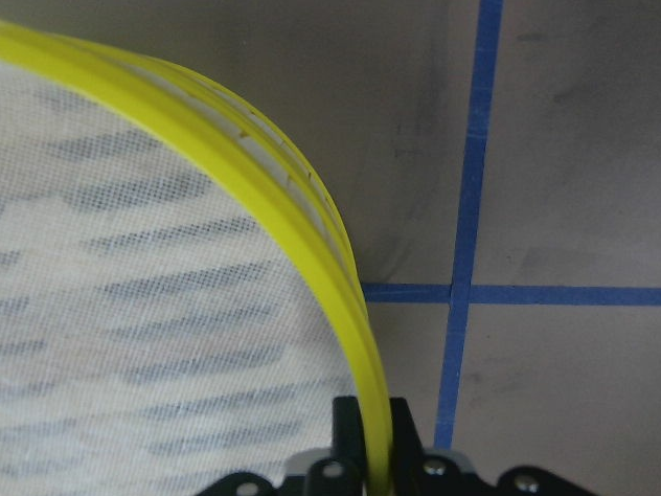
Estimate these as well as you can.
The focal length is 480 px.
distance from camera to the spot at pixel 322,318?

14.3 cm from the camera.

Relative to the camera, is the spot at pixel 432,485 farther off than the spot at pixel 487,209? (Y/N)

N.

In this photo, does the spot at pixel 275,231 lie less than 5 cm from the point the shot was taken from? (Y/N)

N.

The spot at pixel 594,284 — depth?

The spot at pixel 594,284 sits about 24.3 cm away.

